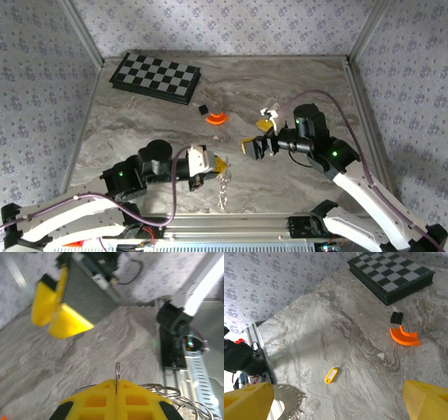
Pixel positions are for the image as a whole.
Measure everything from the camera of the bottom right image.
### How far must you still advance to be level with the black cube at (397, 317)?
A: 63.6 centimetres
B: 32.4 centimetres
B

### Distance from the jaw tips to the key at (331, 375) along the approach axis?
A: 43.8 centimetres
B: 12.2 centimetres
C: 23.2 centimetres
C

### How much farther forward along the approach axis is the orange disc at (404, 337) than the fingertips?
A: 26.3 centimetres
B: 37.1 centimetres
A

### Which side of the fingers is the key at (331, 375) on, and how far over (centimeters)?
left by 1.4 centimetres

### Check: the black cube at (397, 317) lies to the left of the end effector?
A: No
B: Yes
A

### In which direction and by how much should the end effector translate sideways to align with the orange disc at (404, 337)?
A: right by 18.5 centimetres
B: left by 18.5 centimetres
A

